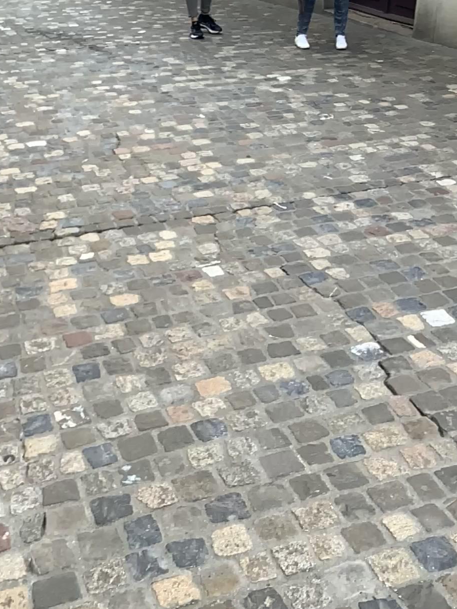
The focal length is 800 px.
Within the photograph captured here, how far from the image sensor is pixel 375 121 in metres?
4.85

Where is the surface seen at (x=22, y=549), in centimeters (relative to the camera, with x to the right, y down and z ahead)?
(-48, 57, 188)

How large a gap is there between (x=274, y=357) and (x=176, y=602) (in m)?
0.98

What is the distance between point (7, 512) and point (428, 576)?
3.31ft

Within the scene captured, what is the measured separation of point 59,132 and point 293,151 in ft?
4.58

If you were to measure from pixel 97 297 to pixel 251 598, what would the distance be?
56.1 inches

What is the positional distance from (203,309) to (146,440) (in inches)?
28.3

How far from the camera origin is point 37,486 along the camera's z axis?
2068mm

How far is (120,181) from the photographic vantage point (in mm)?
3952

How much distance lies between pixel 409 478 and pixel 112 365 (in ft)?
3.22

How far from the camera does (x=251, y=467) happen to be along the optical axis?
7.00 ft

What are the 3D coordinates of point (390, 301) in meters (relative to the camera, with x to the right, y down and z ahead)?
(0.58, -0.01, 2.87)

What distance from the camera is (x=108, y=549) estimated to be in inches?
74.2

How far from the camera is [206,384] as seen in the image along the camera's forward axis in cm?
245

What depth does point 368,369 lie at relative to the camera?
252 cm

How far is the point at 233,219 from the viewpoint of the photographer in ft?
11.5

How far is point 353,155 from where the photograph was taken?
428 cm

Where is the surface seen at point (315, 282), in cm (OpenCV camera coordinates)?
(33, -8, 299)
